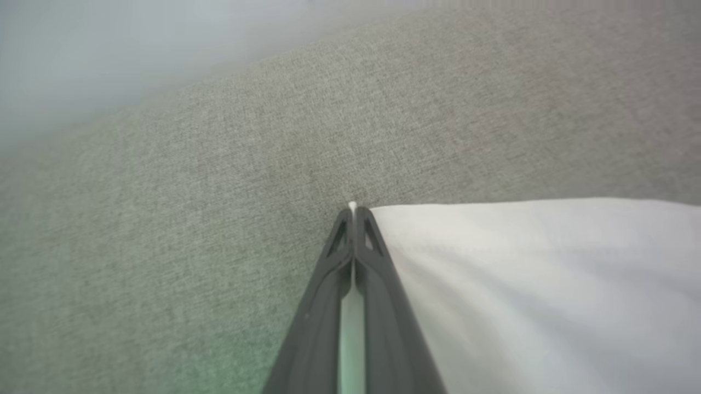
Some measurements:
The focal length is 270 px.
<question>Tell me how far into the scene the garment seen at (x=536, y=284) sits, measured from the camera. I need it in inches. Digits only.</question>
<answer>3.3</answer>
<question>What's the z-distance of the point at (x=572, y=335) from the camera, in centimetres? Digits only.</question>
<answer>8.1</answer>
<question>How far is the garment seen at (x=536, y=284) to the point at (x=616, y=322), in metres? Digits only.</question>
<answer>0.028</answer>
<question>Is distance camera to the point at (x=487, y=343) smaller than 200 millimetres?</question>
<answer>yes</answer>
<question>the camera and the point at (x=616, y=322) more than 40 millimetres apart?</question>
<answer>yes</answer>
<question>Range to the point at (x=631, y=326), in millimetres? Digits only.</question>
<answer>80</answer>
